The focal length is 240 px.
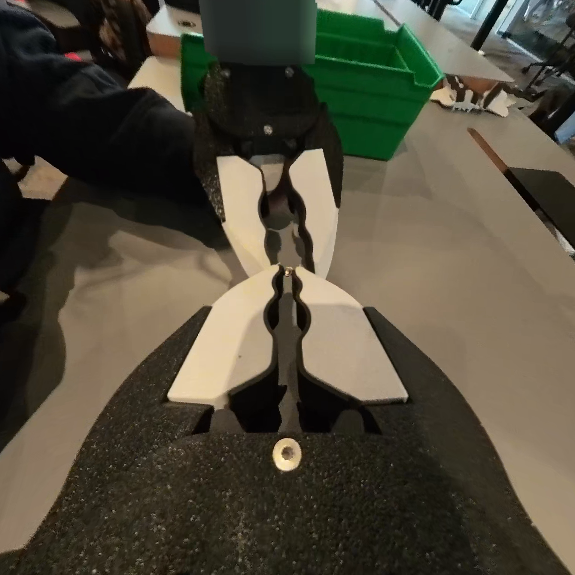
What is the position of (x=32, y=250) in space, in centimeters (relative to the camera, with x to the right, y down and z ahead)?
(-22.4, -3.2, 21.3)

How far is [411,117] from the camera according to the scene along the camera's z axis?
299 mm

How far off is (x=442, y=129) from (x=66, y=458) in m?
0.632

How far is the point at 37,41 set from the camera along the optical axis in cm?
21.9

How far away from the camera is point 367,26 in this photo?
369 mm

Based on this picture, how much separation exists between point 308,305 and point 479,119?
62.3 centimetres

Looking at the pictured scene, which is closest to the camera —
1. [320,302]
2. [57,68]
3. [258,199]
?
[320,302]

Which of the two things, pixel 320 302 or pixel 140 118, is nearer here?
pixel 320 302

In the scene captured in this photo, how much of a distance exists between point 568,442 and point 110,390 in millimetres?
336

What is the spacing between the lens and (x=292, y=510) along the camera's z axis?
41 mm

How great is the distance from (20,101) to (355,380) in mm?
347

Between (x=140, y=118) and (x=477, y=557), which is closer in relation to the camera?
(x=477, y=557)

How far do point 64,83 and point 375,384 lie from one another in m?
0.334

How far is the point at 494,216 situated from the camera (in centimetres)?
31.6

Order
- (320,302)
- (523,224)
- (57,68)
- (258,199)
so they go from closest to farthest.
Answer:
(320,302) < (258,199) < (57,68) < (523,224)

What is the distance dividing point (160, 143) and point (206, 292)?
0.464 feet

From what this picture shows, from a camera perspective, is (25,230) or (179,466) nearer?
(179,466)

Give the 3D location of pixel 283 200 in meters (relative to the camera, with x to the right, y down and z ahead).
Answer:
(-0.003, -0.072, 0.200)

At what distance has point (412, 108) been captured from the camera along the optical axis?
0.289m

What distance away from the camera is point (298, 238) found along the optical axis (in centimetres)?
25.8

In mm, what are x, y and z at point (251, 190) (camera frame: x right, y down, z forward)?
(-23, -62, 153)

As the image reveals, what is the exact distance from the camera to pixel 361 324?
86 millimetres

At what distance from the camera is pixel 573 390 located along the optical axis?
203 mm
